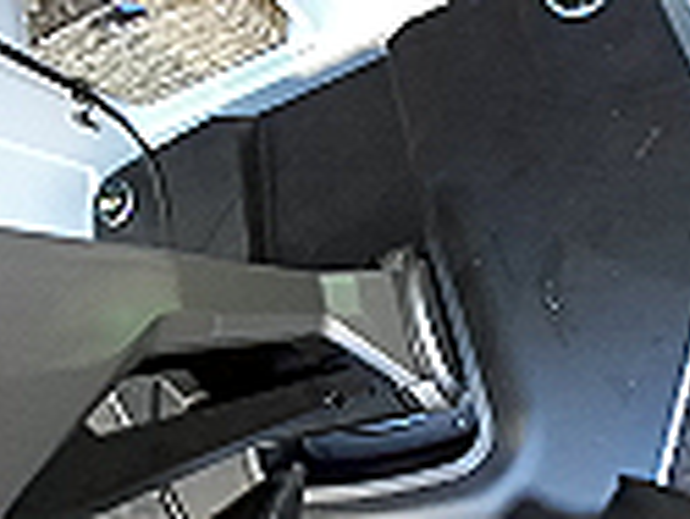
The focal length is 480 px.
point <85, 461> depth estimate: 5.3 inches
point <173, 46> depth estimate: 28.5 inches
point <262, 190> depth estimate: 22.1 inches
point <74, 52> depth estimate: 27.6 inches
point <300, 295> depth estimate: 9.6 inches
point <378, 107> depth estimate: 21.0 inches
